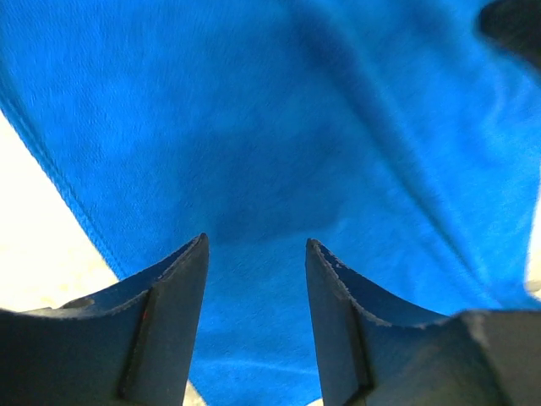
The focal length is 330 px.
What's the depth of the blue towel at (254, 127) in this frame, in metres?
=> 0.149 m
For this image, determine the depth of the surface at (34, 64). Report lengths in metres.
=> 0.119 m
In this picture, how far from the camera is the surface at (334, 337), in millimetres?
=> 83 mm
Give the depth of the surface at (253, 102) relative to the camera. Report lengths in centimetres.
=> 14.3 cm
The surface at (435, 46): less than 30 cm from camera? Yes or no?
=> yes
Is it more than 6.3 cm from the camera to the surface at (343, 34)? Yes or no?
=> yes
